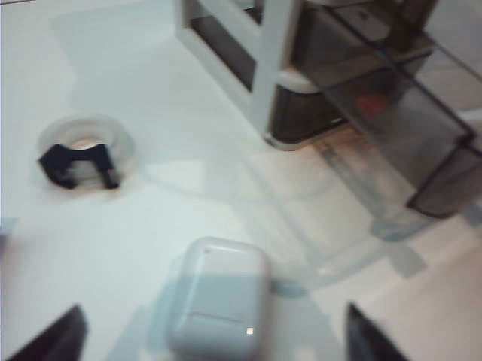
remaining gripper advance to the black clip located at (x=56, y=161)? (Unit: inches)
4.1in or so.
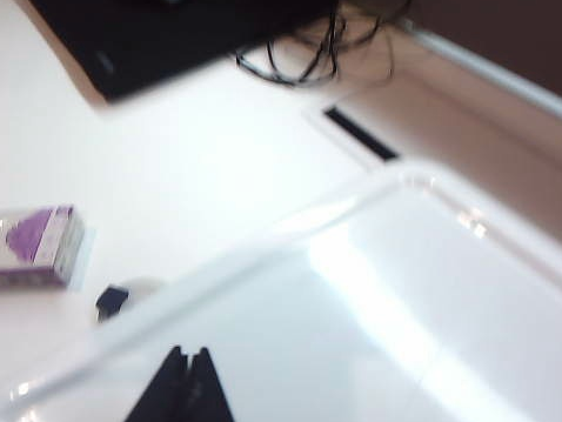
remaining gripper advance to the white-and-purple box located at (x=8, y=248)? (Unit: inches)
8.3in or so.
